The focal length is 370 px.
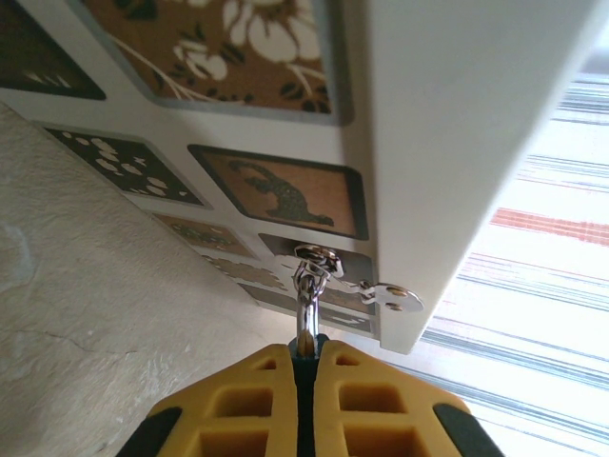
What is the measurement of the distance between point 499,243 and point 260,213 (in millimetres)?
654

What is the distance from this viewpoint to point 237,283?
0.168 meters

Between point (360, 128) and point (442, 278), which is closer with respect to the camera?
point (360, 128)

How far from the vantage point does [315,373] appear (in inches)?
2.99

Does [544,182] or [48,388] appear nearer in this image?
[48,388]

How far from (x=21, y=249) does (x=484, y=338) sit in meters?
0.667

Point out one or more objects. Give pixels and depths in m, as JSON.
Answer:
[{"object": "silver shackle", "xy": [304, 308], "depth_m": 0.091}]

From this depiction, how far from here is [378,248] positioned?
3.06 inches

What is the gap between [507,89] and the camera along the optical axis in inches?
1.44

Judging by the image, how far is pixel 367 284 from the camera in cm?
10.2

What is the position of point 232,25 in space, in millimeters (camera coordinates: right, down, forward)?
(-7, -21, 39)

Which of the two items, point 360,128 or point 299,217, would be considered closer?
point 360,128

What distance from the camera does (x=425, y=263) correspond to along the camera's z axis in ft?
0.254

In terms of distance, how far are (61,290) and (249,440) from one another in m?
0.058

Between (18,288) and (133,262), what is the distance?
3.3 cm

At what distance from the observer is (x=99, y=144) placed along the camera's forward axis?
0.237 feet

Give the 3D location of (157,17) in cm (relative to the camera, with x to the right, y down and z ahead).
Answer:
(-1.6, -2.3, 4.0)

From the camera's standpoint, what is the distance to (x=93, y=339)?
98 millimetres
